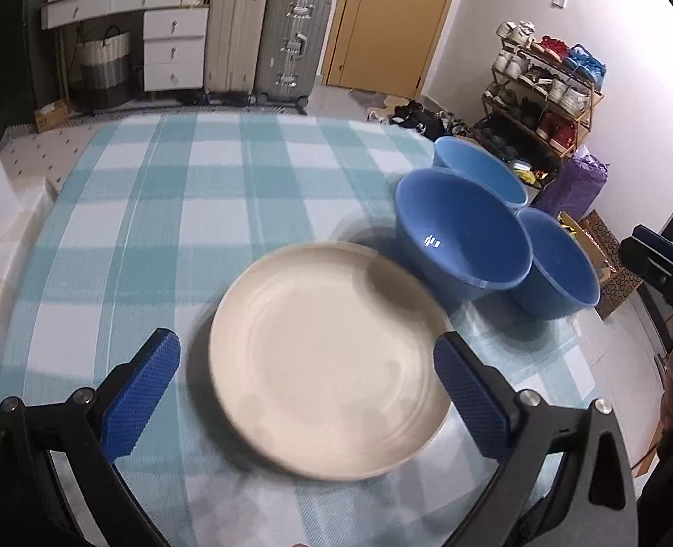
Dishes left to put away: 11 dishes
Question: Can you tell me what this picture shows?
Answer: A gripper is held over a beige plate on a checkered tablecloth, with blue bowls beside it and a shoe rack and suitcases in the background.

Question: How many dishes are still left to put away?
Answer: There are 11 dishes left to put away.

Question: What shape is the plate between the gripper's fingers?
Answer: Round

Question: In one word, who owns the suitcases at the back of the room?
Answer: Unknown

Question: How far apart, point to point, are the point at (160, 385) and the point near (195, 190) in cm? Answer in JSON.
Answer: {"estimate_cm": 36.1}

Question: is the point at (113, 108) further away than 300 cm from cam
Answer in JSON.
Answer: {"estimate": false}

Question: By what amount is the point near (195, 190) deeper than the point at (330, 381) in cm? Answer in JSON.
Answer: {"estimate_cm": 11.8}

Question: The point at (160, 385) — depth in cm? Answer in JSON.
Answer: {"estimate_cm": 8.9}

